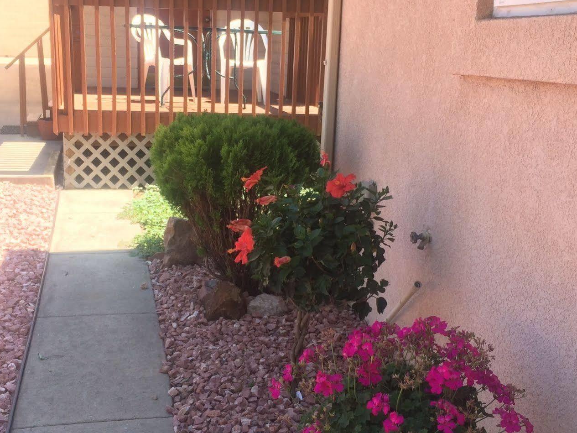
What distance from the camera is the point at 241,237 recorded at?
136 inches

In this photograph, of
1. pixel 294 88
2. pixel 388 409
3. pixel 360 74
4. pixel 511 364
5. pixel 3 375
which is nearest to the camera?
pixel 388 409

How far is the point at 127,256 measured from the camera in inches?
235

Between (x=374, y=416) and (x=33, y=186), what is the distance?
20.0ft

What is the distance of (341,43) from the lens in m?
5.32

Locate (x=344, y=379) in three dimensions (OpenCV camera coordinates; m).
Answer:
(0.19, 0.54, 2.58)

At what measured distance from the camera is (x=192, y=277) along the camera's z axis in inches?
211

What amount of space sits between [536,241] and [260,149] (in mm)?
2249

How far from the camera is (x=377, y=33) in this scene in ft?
14.8

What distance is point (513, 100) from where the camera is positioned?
2932 millimetres

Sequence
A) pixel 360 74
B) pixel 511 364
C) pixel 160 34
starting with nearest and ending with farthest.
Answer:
pixel 511 364 < pixel 360 74 < pixel 160 34

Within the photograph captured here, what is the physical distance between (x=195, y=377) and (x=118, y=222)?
319cm

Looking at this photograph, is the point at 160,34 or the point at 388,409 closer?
the point at 388,409

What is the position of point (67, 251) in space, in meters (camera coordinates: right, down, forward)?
(-1.74, 0.27, 6.04)

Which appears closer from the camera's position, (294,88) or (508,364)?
(508,364)

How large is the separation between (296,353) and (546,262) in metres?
1.59

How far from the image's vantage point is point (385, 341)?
273 cm

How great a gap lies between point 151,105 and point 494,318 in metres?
6.15

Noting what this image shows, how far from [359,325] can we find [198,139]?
1.48 meters

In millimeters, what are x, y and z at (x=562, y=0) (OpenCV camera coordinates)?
(933, -735, 2661)

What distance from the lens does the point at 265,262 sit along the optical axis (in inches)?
138

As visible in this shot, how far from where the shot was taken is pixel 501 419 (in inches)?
102

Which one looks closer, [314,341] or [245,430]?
[245,430]
